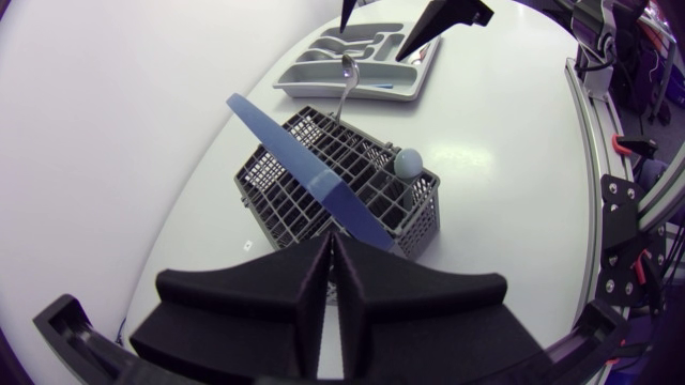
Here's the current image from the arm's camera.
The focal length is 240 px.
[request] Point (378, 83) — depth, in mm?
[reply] 478mm.
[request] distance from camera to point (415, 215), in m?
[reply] 0.195m.
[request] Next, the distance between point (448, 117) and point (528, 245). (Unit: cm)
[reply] 23.7cm.
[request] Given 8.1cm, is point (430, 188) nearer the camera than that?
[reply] No.
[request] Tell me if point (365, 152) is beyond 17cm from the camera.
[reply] Yes.
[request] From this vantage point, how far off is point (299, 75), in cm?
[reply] 60.1cm.
